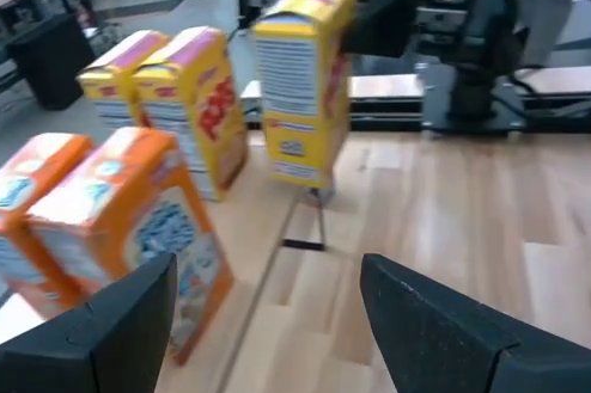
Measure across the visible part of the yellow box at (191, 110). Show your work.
True span ≈ 12.9 cm
Edge pixels: (175, 37), (211, 198)
Span in pixels = √((211 - 175)² + (198 - 37)²) = 165 px
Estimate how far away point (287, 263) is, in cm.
46.0
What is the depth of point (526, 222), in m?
0.42
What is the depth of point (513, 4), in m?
0.43
